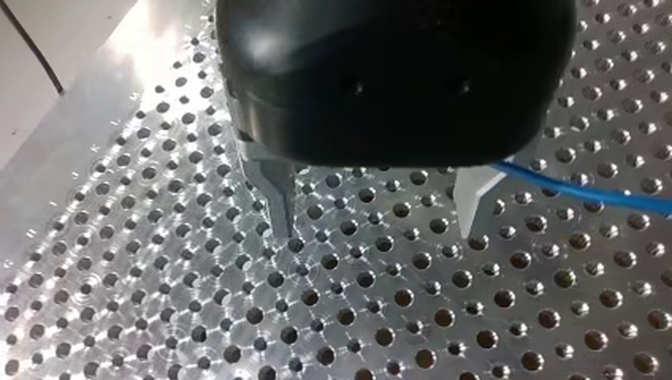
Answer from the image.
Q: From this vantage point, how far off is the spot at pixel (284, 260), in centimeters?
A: 24.5 centimeters
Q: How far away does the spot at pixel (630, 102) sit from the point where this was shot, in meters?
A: 0.249 meters
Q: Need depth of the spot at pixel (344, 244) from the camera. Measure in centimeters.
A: 24.3 centimeters
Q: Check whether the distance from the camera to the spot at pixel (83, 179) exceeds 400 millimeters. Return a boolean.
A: false
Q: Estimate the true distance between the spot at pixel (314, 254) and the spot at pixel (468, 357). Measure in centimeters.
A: 8.7 centimeters
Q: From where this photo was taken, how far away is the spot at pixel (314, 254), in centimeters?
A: 24.3 centimeters
